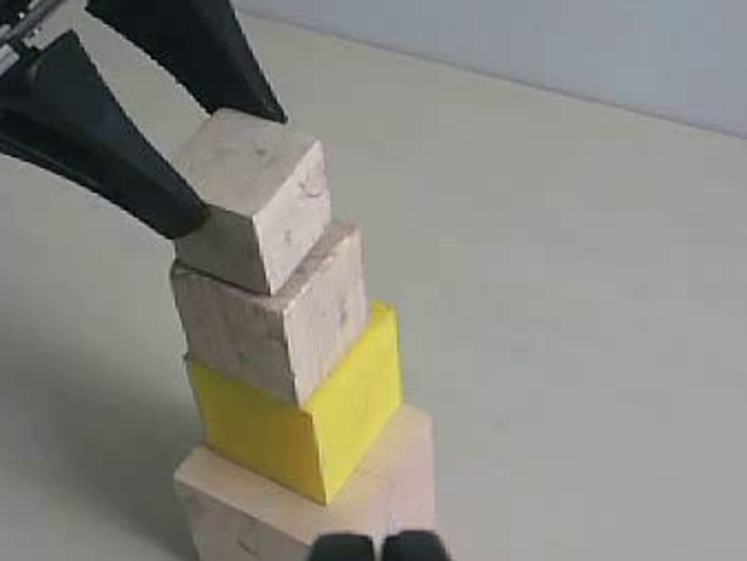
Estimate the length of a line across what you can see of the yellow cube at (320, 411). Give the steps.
Actual span ≈ 8.5 cm
Opposite edges: (207, 445), (402, 387)
Span in the image = √((402 − 207)² + (445 − 387)²) = 203 px
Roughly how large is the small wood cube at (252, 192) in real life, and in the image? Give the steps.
Actual span ≈ 5.4 cm
Opposite edges: (220, 276), (279, 125)
Span in the image = √((279 − 220)² + (276 − 125)²) = 162 px
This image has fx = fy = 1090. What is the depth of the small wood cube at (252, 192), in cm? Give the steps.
Depth = focal length × actual span ÷ span in the image = 1090 × 5.4 ÷ 162 = 36.3 cm
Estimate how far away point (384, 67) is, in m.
0.809
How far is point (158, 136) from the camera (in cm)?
77.4
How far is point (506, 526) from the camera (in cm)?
51.9
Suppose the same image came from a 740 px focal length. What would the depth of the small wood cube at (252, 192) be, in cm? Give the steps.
Depth = focal length × actual span ÷ span in the image = 740 × 5.4 ÷ 162 = 24.7 cm
